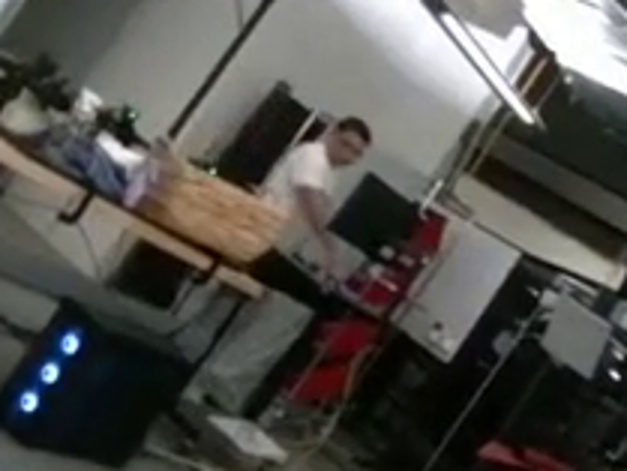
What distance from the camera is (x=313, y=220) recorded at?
496.0 centimetres

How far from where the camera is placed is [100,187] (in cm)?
383.5

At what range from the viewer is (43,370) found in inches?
161.95

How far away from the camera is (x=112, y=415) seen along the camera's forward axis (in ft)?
13.995

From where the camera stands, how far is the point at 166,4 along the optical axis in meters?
5.136
